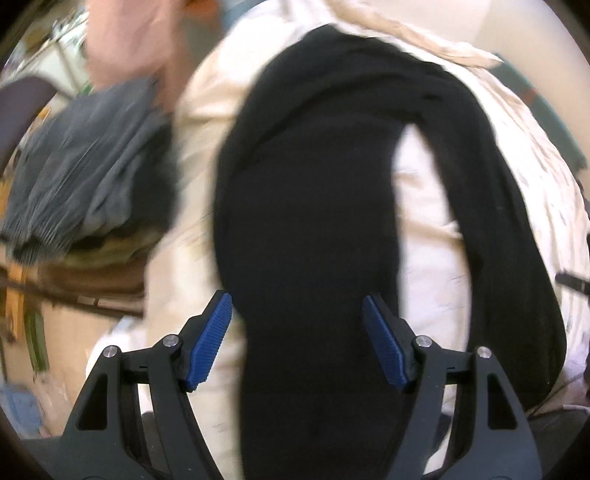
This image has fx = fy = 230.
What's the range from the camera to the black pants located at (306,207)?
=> 0.230 metres
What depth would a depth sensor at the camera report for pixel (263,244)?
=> 0.209 metres
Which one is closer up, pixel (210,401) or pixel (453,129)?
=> pixel (210,401)
